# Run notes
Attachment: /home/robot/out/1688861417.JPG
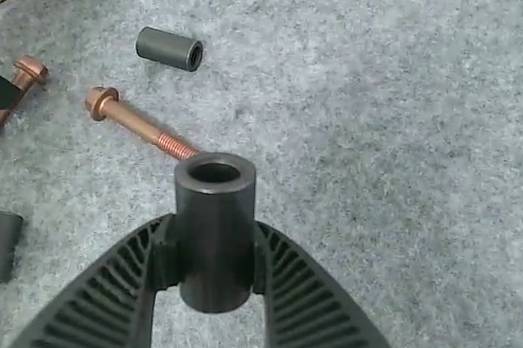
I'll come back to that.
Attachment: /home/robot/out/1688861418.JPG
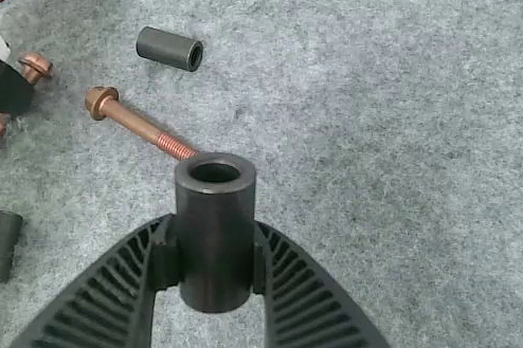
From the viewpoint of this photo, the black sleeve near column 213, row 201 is 111 millimeters away.
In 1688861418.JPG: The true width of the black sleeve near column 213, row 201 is 20 millimeters.
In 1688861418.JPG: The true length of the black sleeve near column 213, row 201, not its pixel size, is 42 millimeters.
